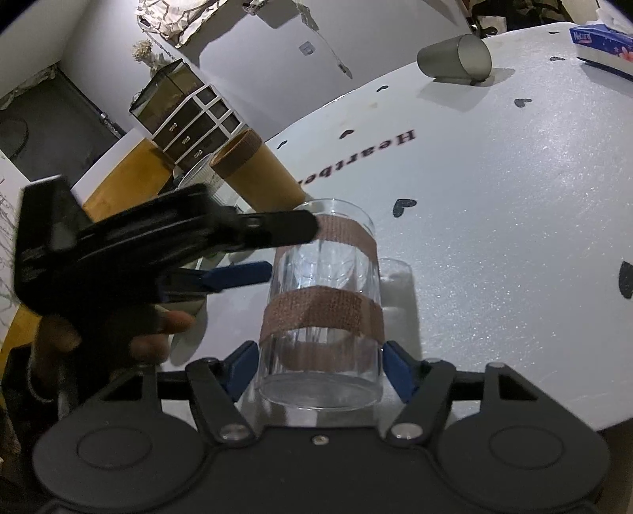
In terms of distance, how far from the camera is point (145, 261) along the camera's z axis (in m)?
0.118

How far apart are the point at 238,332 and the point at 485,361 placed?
23.9cm

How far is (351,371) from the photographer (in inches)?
4.31

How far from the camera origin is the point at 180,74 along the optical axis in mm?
967

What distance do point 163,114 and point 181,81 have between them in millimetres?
179

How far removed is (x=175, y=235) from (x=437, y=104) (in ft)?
1.272

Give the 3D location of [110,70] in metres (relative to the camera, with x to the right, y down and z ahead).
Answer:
(-1.132, -1.089, 0.961)

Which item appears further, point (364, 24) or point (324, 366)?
point (364, 24)

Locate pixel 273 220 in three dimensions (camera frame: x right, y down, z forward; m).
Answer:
(-0.023, -0.025, 0.135)

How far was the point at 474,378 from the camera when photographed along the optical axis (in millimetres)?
81

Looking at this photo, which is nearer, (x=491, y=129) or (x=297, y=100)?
(x=491, y=129)

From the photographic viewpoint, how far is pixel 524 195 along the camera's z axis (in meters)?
0.187

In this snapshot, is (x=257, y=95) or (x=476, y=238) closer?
(x=476, y=238)

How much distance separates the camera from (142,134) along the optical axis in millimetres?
1319

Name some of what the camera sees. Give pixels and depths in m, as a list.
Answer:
- white table [514,245]: 0.172 m

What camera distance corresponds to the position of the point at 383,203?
0.283 metres

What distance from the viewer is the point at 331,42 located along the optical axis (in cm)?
92.1

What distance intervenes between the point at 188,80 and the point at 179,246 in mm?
1332
